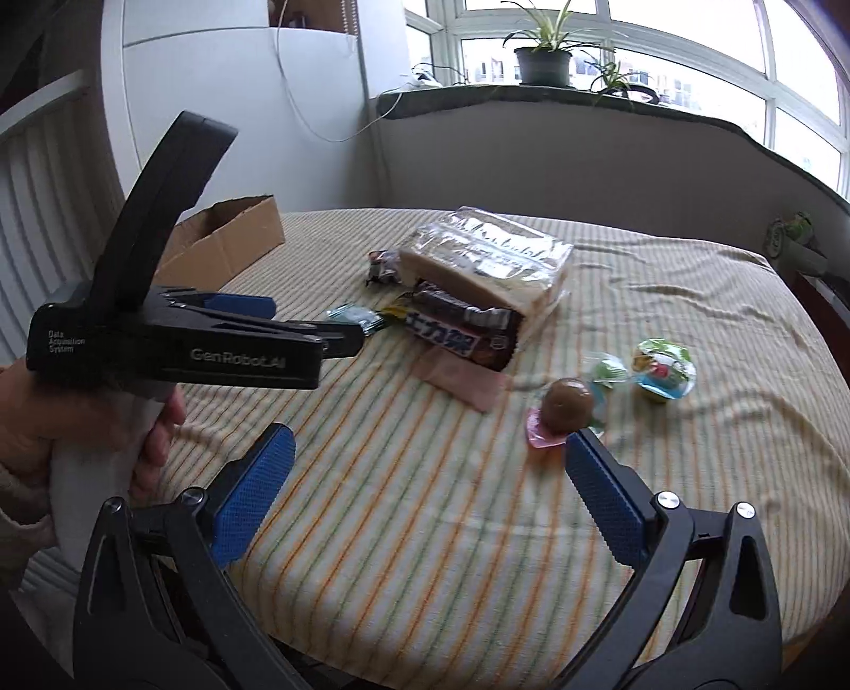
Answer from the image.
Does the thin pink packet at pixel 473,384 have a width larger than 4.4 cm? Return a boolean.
False

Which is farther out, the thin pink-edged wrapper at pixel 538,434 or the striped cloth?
thin pink-edged wrapper

